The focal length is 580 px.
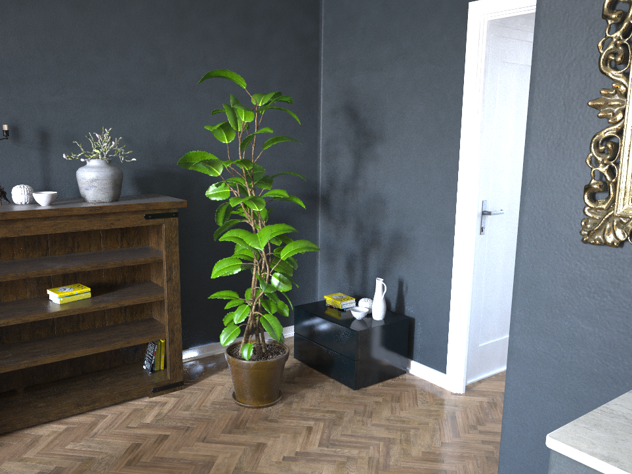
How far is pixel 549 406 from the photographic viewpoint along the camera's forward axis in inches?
71.7

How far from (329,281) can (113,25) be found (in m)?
2.32

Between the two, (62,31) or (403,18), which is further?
(403,18)

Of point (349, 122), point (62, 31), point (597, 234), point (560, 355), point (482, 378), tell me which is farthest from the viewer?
point (349, 122)

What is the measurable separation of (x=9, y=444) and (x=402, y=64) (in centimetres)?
310

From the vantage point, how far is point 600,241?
1617 mm

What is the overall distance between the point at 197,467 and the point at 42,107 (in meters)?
2.12

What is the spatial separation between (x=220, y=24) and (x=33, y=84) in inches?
49.0

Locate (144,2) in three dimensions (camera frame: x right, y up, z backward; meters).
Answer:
(-1.02, 1.40, -3.51)

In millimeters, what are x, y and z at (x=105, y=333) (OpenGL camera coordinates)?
(-1256, -575, -3465)

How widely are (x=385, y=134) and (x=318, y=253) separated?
1.16 meters

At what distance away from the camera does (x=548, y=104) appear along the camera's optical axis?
1736 mm

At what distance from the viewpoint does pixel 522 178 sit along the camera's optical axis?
1.83m

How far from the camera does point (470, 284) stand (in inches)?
136

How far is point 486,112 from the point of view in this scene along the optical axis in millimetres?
3427

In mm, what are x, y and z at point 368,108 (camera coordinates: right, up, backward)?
(359, 877, -4002)

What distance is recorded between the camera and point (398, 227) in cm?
388

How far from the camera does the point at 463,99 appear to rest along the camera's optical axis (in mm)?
3369

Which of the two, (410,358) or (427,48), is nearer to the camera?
(427,48)

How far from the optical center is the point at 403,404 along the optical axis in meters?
3.40

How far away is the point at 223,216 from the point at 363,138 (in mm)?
1198

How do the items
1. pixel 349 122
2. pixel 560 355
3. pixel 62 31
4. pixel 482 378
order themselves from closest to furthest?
pixel 560 355 → pixel 62 31 → pixel 482 378 → pixel 349 122
